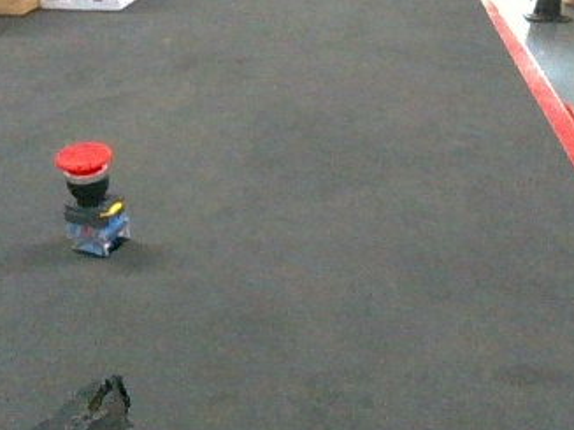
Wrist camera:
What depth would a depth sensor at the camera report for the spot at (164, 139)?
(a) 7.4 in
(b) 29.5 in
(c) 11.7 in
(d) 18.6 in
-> (b) 29.5 in
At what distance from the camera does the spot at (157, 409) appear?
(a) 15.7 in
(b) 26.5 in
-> (a) 15.7 in
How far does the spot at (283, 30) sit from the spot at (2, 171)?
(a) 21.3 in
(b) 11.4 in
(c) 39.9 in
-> (a) 21.3 in
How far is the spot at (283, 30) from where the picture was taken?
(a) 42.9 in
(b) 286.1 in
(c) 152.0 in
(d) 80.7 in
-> (a) 42.9 in
